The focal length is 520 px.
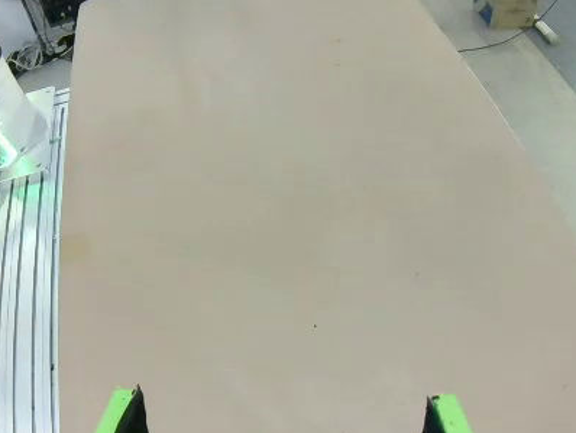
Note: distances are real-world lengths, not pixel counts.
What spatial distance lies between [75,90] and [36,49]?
195.3 cm

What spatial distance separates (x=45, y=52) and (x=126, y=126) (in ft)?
6.75

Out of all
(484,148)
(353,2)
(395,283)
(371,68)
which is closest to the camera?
(395,283)

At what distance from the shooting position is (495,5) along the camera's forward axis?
2.20 m

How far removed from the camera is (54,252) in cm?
74.8

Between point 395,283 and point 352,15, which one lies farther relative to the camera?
point 352,15

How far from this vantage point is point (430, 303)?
1.723 feet

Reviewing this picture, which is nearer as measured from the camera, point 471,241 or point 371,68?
point 471,241

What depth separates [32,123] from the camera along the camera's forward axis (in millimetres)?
869

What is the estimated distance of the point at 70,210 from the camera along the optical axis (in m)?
0.62

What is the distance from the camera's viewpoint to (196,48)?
31.42 inches

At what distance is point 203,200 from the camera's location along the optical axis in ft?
2.03

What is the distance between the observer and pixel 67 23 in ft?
7.91

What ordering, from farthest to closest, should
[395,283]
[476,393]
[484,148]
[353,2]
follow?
[353,2]
[484,148]
[395,283]
[476,393]

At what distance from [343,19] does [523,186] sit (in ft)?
1.35

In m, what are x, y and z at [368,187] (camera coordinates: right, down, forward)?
(0.097, -0.035, 0.618)

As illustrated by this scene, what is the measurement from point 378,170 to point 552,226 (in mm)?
226

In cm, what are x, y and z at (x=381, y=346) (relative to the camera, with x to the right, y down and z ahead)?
(9.4, 12.9, 50.1)

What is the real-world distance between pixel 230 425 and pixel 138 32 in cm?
67.7

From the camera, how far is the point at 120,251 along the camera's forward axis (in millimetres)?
584

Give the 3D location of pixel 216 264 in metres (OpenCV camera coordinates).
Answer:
(-0.079, 0.053, 0.567)

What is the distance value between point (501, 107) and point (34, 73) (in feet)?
7.27

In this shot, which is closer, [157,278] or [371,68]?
[157,278]
